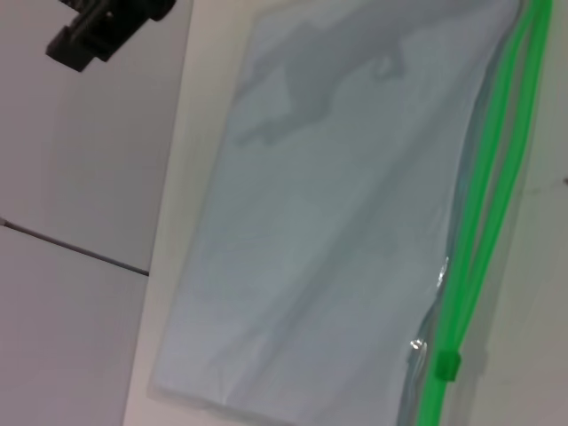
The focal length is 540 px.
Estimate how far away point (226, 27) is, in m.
0.463
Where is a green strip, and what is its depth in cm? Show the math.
Position in the image: (464, 284)
Edges: (465, 208), (503, 217)
Apparent size = √((503 − 465)² + (217 − 208)²) = 39 px
True size ≈ 1.8 cm
Depth = focal length × true size / apparent size = 540 × 1.8 / 39 = 24.9 cm
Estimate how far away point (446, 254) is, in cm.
26.2
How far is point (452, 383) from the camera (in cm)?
24.5
